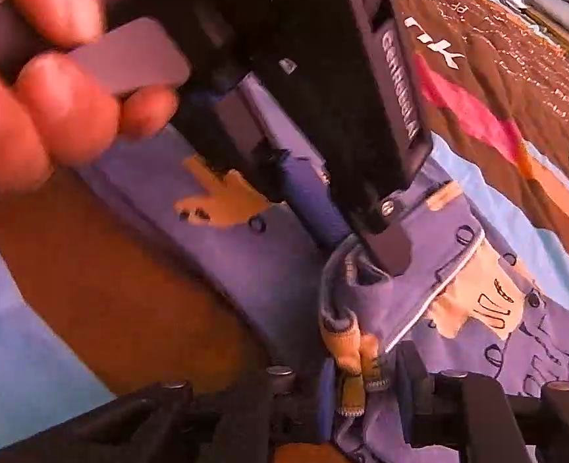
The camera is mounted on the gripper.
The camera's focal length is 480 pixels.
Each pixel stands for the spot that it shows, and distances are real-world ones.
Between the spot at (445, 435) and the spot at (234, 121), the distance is 0.132 m.
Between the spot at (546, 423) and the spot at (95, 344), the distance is 0.126 m.
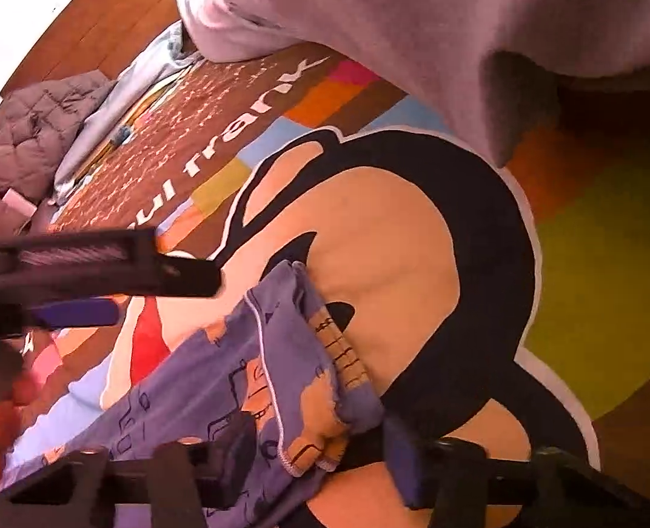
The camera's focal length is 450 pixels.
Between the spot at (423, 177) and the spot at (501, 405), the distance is 0.143 m.
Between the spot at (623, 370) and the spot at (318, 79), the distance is 0.418 m.
